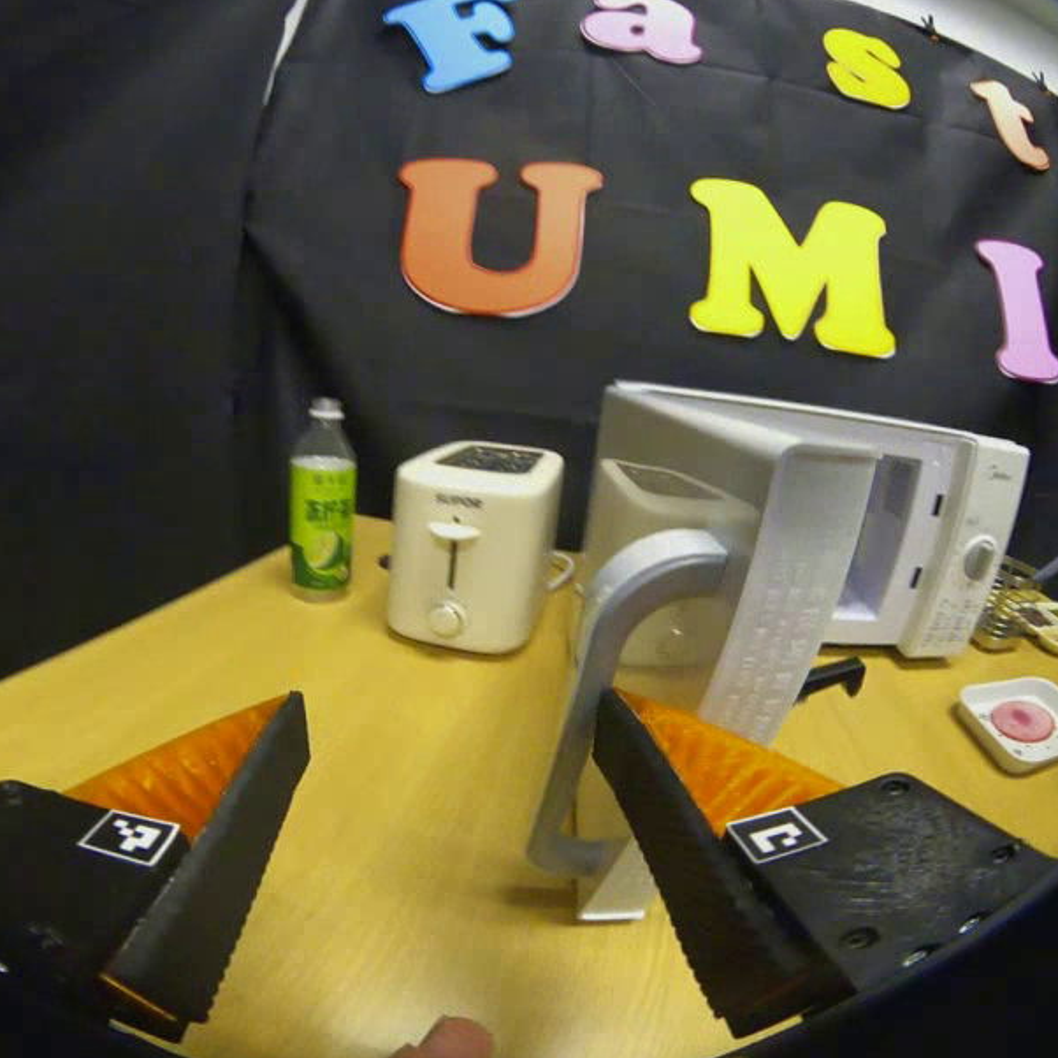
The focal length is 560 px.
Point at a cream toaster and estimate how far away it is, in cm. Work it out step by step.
Location: (473, 543)
Endpoints: (394, 540), (553, 556)
Apparent size = √((553 − 394)² + (556 − 540)²) = 160 px
Actual size ≈ 12.3 cm
Depth = focal length × actual size / apparent size = 560 × 12.3 / 160 = 43.0 cm
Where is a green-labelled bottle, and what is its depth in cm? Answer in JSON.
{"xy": [324, 503], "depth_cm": 48.2}
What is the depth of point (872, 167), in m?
0.679
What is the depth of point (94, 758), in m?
0.240
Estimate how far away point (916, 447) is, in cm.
38.9
